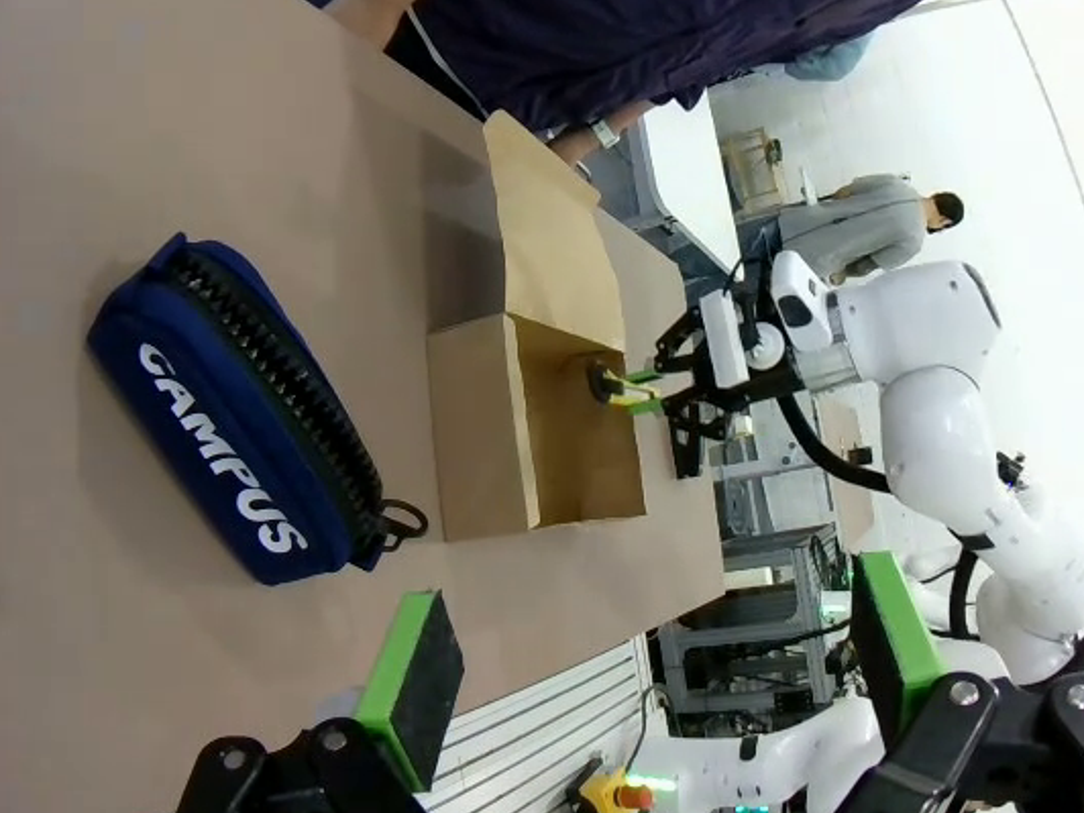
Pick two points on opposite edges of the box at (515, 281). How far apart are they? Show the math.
Physical size ≈ 41.2 cm
Endpoints: (495, 115), (545, 526)
Size in pixels = √((545 − 495)² + (526 − 115)²) = 414 px
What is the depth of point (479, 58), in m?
0.767
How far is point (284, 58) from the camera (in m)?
0.503
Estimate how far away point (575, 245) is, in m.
0.751
